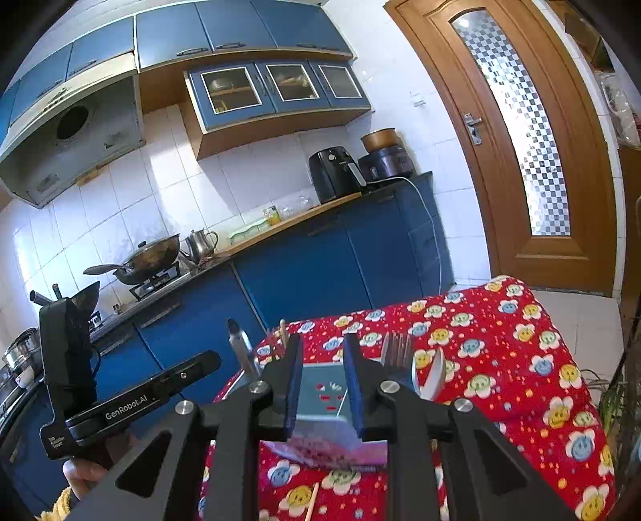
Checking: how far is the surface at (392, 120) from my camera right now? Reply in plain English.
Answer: From the viewpoint of this photo, the surface at (392, 120) is 128 cm away.
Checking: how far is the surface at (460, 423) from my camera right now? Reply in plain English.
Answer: From the viewpoint of this photo, the surface at (460, 423) is 6 cm away.
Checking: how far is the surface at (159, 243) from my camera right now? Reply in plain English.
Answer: From the viewpoint of this photo, the surface at (159, 243) is 74 cm away.
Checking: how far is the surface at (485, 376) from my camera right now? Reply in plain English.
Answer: From the viewpoint of this photo, the surface at (485, 376) is 23 cm away.
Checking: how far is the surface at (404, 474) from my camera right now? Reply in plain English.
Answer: From the viewpoint of this photo, the surface at (404, 474) is 4 cm away.
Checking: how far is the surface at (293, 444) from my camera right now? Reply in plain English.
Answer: From the viewpoint of this photo, the surface at (293, 444) is 20 cm away.
